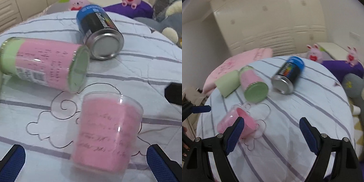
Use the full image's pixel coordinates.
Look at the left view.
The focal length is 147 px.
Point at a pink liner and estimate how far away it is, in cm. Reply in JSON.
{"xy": [107, 132], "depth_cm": 11.8}
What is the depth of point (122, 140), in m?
0.118
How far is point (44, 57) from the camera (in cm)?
16.9
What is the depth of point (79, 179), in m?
0.147
